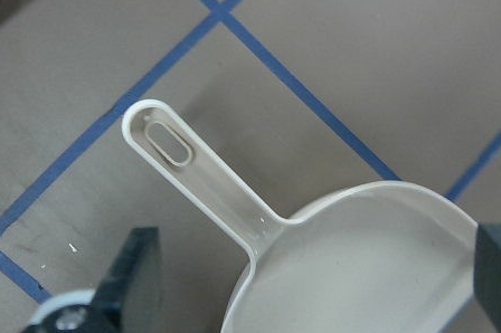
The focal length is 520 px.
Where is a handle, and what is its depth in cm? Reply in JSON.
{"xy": [152, 126], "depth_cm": 39.1}
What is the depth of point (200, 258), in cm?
39.0
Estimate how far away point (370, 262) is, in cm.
40.6
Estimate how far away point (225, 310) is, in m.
0.390
